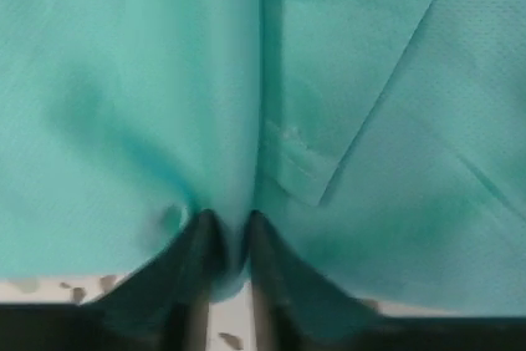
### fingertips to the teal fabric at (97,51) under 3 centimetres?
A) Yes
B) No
B

